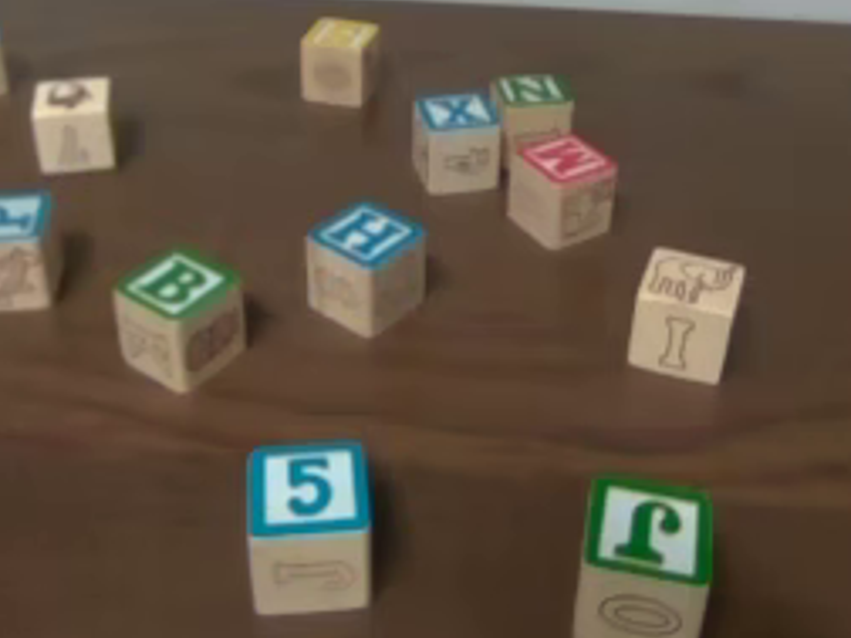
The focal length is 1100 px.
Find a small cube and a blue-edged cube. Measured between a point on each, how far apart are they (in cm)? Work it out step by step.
Small cube: at (366, 241), depth: about 36.8 cm
Blue-edged cube: at (5, 248), depth: about 36.7 cm
Offset across the image: about 12.1 cm
Depth offset = 36.8 - 36.7 = 0.1 cm
Distance = sqrt(offset across the image^2 + depth offset^2) = sqrt(12.1^2 + 0.1^2) = 12.1 cm
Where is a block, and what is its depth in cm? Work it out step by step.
Pixel: (305, 477)
Edges: (308, 447), (308, 612)
Size in the image = 612 - 447 = 165 px
Physical size: about 4.1 cm
Depth = focal length * physical size / size in the image = 1100 * 4.1 / 165 = 27.3 cm
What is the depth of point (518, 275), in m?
0.403
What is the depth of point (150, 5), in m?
0.614
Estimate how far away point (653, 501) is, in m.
0.274
